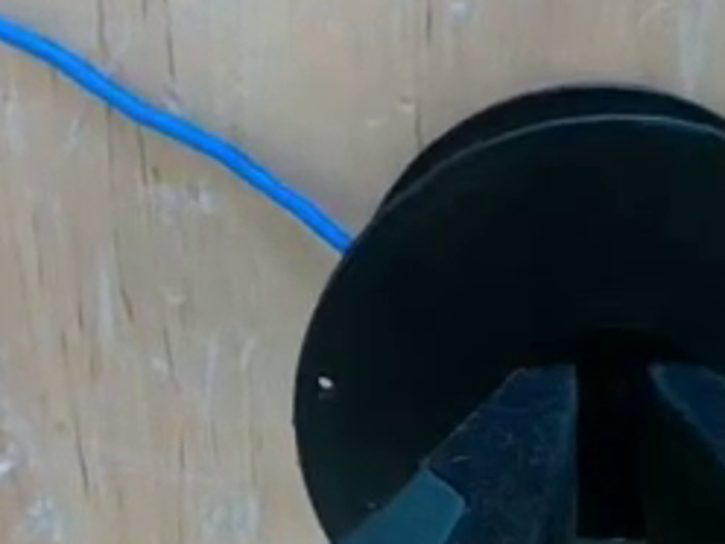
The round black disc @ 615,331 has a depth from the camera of 10.2 cm.
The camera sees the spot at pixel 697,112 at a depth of 12.1 cm.
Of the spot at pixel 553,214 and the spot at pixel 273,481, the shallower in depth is the spot at pixel 553,214.
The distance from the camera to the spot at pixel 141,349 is 14.5 cm.
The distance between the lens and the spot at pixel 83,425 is 15.0 cm.
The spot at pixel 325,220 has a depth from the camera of 13.3 cm.
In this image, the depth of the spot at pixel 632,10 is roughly 12.0 cm.
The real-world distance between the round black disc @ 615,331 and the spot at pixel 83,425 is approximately 8.5 cm.
